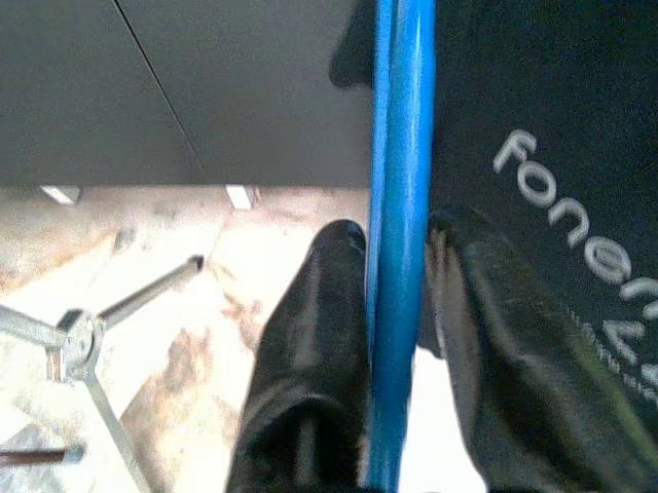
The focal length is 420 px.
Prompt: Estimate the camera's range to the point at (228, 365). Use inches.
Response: It's about 30.4in away.

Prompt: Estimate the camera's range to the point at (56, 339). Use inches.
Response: It's about 18.5in away.

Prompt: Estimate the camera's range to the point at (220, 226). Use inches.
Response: It's about 35.3in away.

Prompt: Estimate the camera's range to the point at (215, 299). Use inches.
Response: It's about 32.6in away.

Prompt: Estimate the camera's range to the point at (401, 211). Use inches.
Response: It's about 3.2in away.

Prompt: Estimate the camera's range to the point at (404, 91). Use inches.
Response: It's about 3.4in away.

